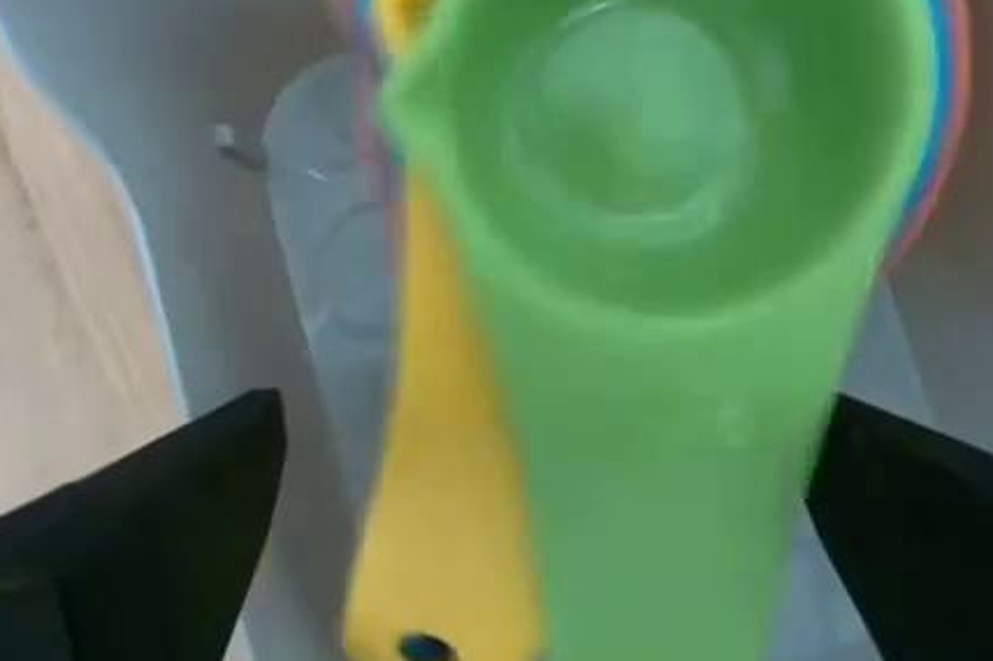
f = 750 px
Where is the green measuring cup at pixel (690, 147) left-right relative to the gripper fingers, and how far, in m? Digits only. Count left as positive. -0.018
How far is the green measuring cup at pixel (690, 147) from me, looking through this camera, in m? Digits only. 0.095
vertical offset, wrist-cam image, gripper line to the green measuring cup at pixel (690, 147)
I need it in m. Digits only. Positive means down. -0.039
